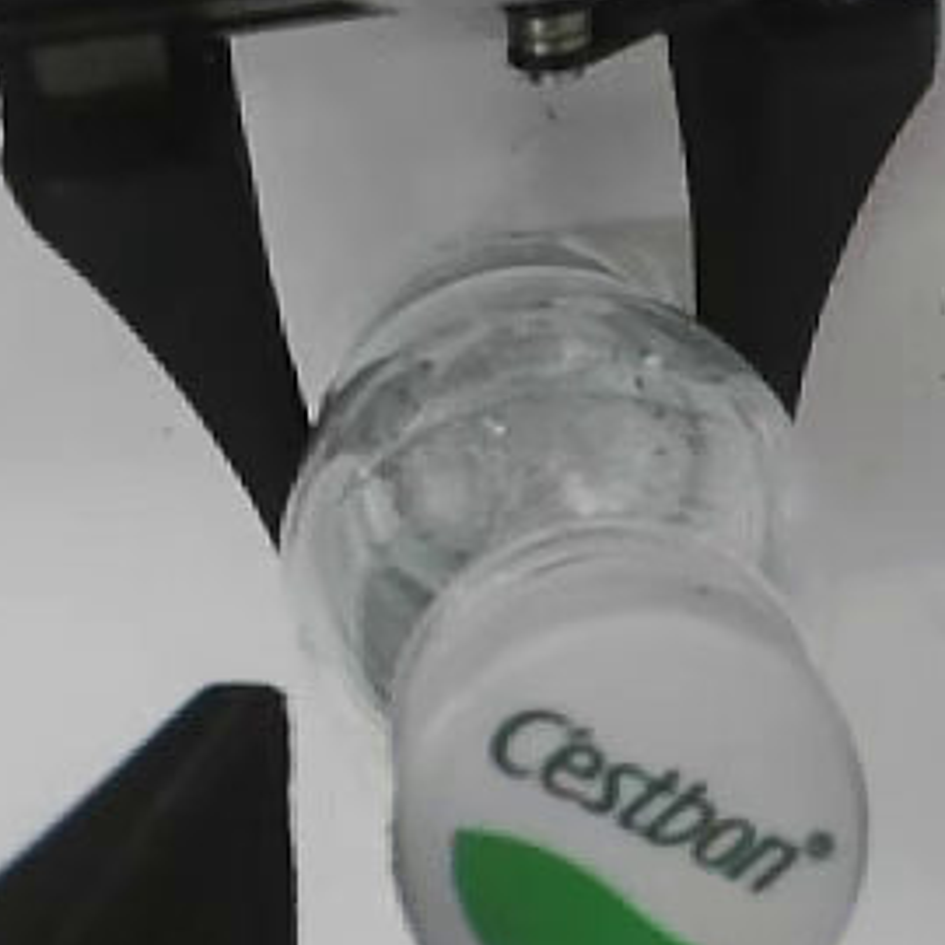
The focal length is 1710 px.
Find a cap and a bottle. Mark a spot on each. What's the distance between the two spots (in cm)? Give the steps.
Cap: at (628, 827), depth ≈ 11.1 cm
Bottle: at (621, 719), depth ≈ 11.0 cm
Offset across the image ≈ 0.7 cm
Depth offset = 11.1 - 11.0 = 0.1 cm
Distance = √(offset across the image² + depth offset²) = √(0.7² + 0.1²) = 0.7 cm
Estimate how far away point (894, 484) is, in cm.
29.3
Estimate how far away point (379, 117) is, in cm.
27.4
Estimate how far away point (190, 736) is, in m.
0.107
